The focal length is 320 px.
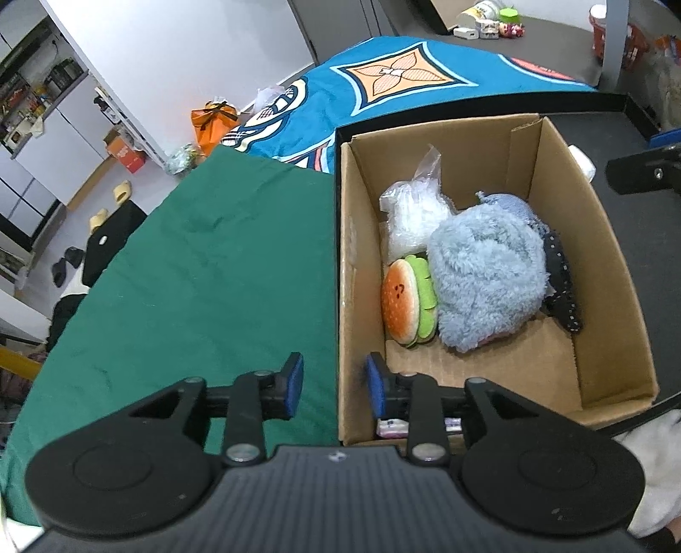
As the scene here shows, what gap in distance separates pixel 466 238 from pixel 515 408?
0.115 m

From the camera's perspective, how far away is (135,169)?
1580 millimetres

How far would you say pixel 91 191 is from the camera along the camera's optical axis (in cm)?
180.2

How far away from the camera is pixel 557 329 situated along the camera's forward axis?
185mm

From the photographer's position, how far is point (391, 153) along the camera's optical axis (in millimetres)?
216

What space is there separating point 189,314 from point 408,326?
0.245m

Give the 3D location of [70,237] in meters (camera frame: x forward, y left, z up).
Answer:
(1.623, 1.875, 0.330)

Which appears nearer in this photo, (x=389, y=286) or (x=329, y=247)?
(x=389, y=286)

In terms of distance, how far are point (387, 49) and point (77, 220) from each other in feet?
7.584

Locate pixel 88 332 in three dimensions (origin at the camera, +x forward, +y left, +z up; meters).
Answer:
(0.375, 0.383, -0.075)

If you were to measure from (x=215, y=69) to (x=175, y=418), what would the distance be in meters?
1.498

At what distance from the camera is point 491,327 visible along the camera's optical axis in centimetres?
16.4

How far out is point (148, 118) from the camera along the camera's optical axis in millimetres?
1029

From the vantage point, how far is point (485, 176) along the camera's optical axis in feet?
0.730

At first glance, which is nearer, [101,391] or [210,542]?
[210,542]

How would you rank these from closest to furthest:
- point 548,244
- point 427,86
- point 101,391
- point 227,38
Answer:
point 548,244 < point 101,391 < point 427,86 < point 227,38

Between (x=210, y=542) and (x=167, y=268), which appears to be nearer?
(x=210, y=542)

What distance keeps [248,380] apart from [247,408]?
0.019m

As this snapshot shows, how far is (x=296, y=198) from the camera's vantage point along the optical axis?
1.152 ft

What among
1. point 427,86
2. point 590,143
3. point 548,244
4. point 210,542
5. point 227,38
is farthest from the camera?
point 227,38

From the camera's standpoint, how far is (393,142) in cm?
20.7

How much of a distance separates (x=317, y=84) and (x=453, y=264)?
0.451 meters

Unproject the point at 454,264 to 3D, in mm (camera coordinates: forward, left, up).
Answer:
(168, -66, 11)
